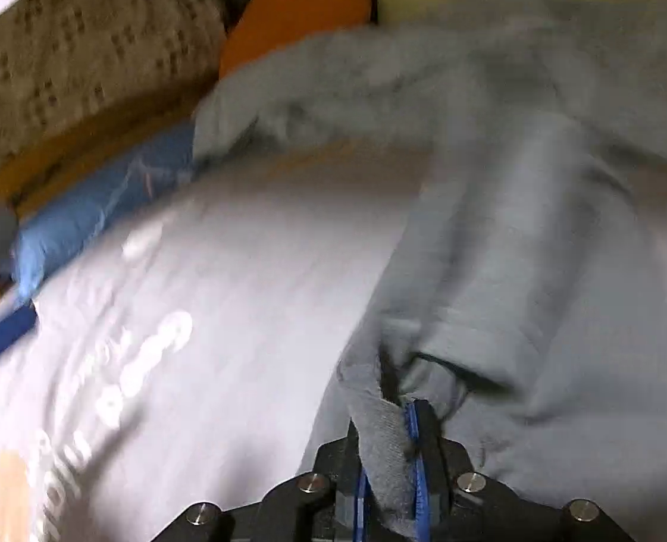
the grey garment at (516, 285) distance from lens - 5.4 inches
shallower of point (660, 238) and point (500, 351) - point (500, 351)
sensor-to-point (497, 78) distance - 16.4 inches
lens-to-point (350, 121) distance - 22.2 inches
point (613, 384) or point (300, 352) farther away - point (300, 352)
